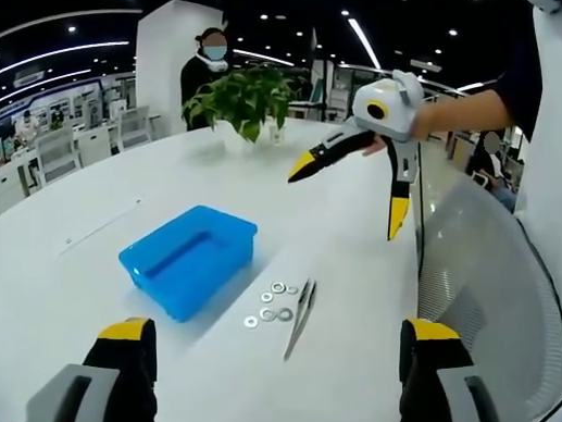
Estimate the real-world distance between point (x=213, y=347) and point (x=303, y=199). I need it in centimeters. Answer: 37.8 cm
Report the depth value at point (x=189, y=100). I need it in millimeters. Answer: 715 mm
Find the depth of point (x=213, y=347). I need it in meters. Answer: 0.204 m
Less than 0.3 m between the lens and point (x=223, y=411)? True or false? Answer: True
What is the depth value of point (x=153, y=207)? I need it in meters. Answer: 0.451 m
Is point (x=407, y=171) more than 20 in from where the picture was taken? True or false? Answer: False
